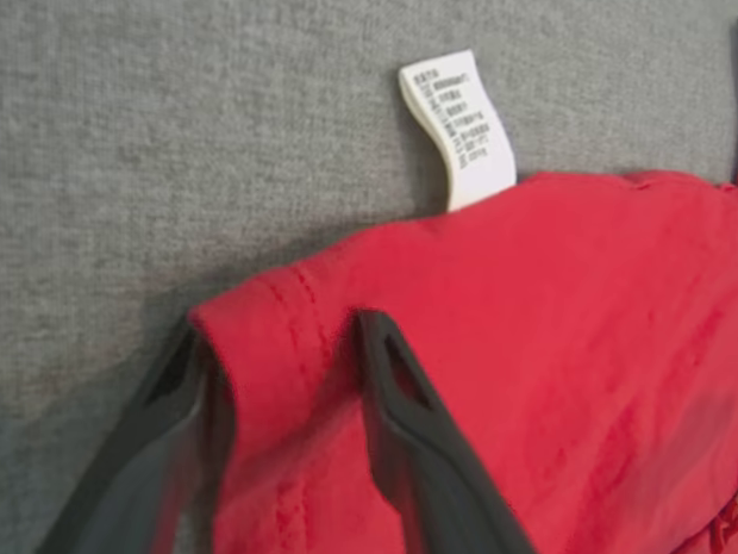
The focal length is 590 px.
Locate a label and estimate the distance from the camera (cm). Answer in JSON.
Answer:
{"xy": [460, 129], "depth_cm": 12.4}

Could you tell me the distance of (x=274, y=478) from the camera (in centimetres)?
10.0

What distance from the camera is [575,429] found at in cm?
17.9

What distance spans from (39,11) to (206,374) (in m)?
0.05

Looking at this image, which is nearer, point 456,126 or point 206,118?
point 206,118

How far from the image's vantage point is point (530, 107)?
152mm

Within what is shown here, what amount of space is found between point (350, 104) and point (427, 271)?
0.116 ft

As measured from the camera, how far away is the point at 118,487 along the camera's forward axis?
6.3 centimetres

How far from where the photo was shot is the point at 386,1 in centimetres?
11.3

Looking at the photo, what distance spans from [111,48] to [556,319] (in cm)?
12.6

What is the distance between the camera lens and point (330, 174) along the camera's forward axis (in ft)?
0.35

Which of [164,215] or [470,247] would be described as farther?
[470,247]

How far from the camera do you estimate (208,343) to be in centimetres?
8.4

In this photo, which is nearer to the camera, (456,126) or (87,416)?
(87,416)

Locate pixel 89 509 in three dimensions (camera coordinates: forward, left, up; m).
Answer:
(0.060, 0.031, -0.026)

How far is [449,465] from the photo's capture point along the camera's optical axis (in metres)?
0.07

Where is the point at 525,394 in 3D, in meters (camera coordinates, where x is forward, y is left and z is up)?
(0.156, -0.039, -0.030)
